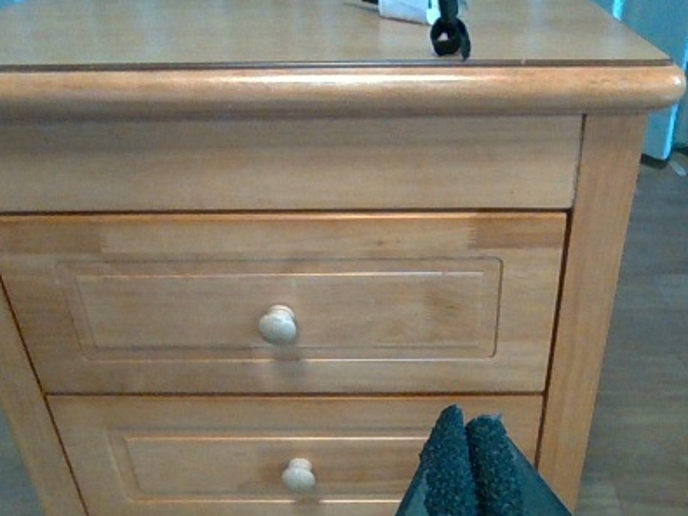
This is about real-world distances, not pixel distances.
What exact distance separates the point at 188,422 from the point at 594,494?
458mm

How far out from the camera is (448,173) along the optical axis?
16.39 inches

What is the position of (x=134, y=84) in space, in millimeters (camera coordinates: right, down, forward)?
(-114, -95, 392)

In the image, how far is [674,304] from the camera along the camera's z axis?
1045mm

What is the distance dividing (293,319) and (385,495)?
0.647 ft

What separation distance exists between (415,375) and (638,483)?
404mm

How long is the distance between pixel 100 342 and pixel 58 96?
0.599 feet

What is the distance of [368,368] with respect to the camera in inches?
19.58

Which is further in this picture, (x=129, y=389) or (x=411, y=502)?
(x=129, y=389)

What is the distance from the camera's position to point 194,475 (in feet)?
1.87

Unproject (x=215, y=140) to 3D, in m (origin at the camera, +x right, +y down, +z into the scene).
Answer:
(-0.075, -0.069, 0.416)

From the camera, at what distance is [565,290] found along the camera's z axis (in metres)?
0.45

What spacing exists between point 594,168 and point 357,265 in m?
0.16

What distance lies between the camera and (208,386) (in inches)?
20.35

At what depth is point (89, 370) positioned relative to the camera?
0.52 metres

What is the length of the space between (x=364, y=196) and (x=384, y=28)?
12.6cm

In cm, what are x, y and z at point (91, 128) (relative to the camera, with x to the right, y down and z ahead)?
(-14.7, -7.6, 41.8)

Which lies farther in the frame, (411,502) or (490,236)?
(490,236)

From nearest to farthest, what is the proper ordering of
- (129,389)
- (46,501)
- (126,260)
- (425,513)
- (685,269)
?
(425,513) < (126,260) < (129,389) < (46,501) < (685,269)

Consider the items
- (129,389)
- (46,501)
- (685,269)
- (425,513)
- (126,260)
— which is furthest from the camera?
(685,269)

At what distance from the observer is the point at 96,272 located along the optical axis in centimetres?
47.0

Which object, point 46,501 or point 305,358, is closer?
point 305,358

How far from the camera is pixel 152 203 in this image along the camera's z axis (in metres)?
0.44
